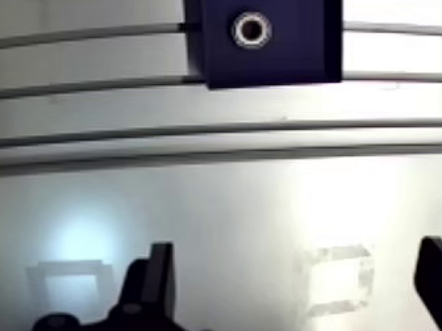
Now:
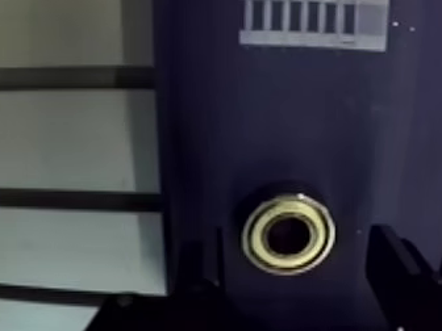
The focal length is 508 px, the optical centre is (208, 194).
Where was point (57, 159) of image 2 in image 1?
[150, 10]
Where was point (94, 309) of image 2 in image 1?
[163, 87]
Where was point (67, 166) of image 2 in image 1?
[154, 12]
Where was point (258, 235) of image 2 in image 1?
[239, 30]
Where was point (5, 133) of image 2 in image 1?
[126, 0]
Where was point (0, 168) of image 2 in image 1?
[122, 17]
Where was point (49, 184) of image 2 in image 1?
[146, 22]
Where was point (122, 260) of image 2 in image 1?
[178, 57]
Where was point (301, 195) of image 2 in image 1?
[254, 13]
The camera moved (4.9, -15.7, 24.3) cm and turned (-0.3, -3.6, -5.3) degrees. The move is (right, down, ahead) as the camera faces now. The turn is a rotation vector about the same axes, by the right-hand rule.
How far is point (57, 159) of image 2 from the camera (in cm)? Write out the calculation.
Match in image 1: (150, 10)
Lens distortion: too large to triangulate
Depth ≈ 18.9 cm
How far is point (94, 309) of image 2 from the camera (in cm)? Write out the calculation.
Match in image 1: (163, 87)
Lens distortion: too large to triangulate
Depth ≈ 22.3 cm
